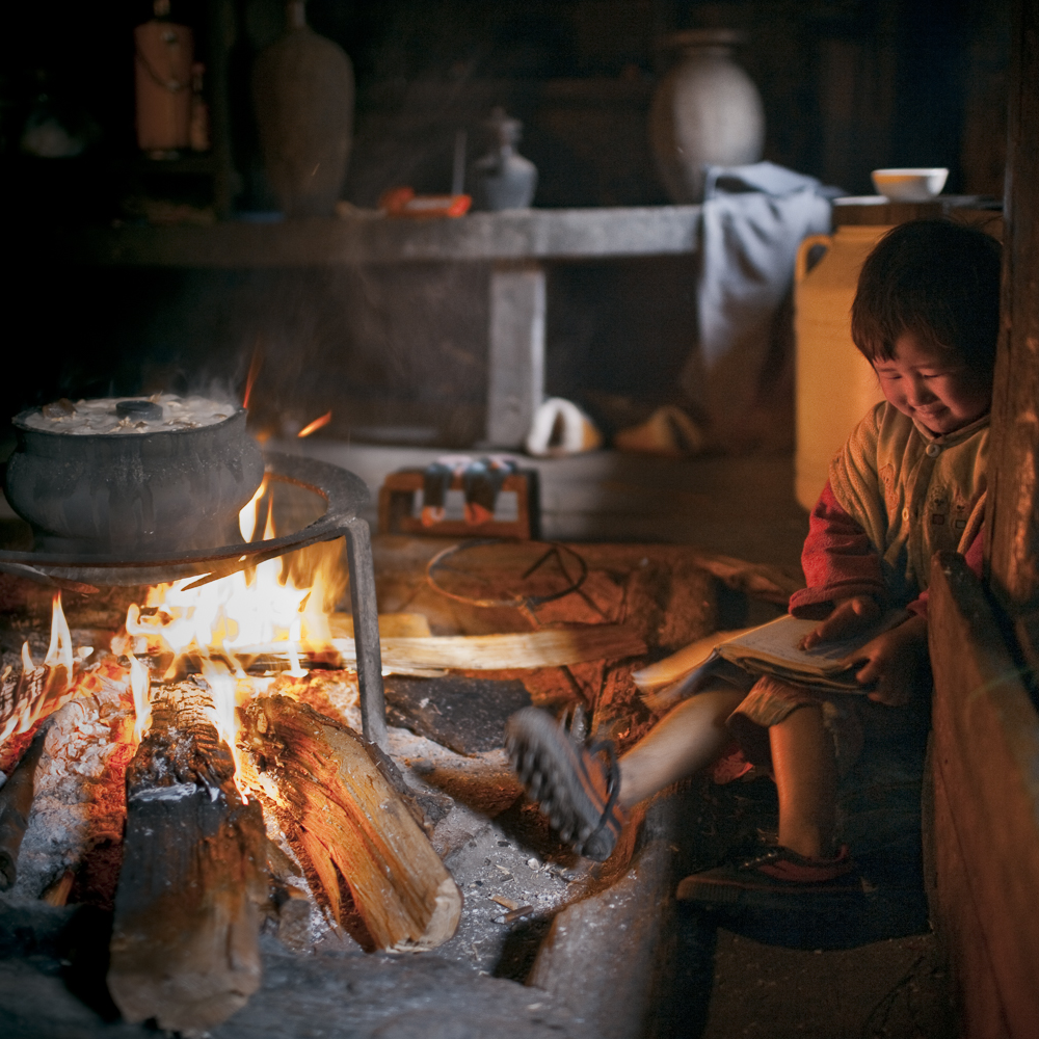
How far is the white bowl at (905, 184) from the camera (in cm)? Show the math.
Edge pixels: (871, 176), (947, 176)
True span ≈ 26.8 cm
Span in the image = 947 − 871 = 76 px
Focal length ≈ 1200 px
Distance = focal length × true span / span in the image = 1200 × 26.8 / 76 = 423.2 cm
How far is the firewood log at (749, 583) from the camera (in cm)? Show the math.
Edge pixels: (697, 560), (800, 586)
True span ≈ 34.3 cm
Span in the image = √((800 − 697)² + (586 − 560)²) = 106 px
Distance = focal length × true span / span in the image = 1200 × 34.3 / 106 = 388.3 cm
